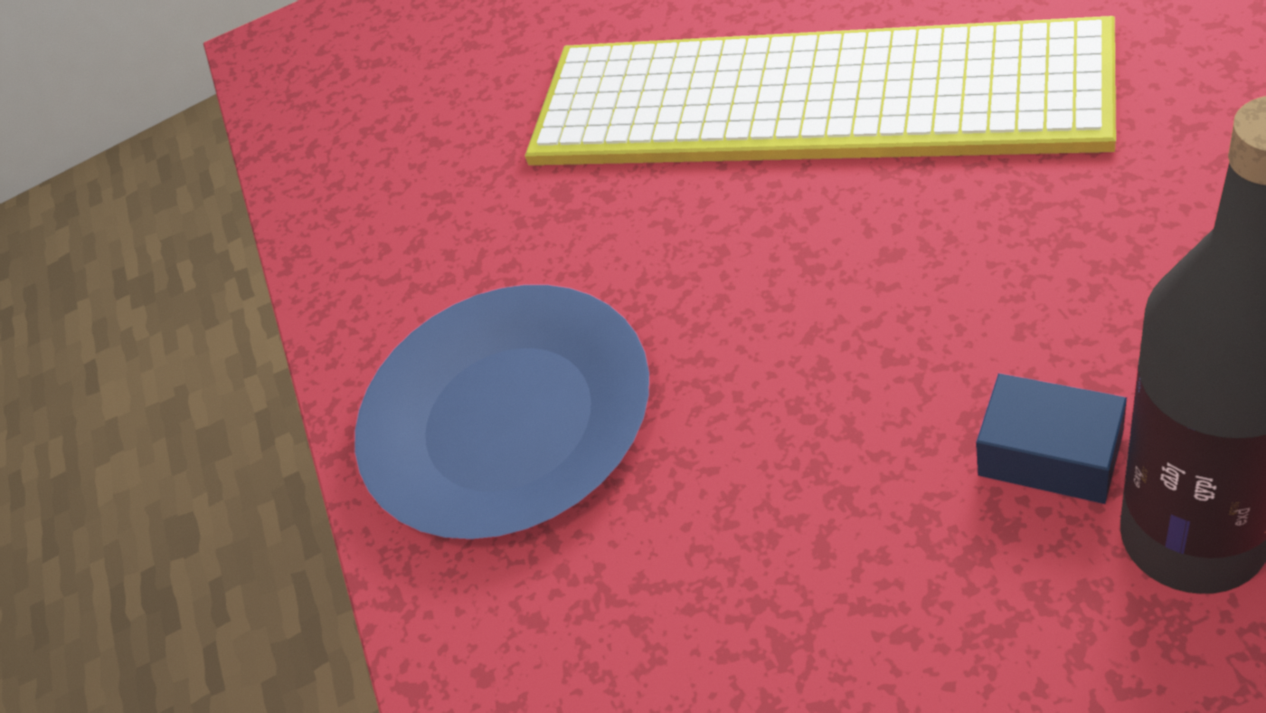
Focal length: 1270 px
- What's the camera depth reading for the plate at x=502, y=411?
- 856mm from the camera.
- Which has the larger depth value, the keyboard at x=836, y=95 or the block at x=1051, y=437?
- The keyboard is further.
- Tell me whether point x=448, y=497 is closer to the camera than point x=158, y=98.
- Yes.
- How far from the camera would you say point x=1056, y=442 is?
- Approximately 704mm.
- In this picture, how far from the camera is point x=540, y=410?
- Close to 849mm.
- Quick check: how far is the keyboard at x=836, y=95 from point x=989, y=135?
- They're about 121mm apart.
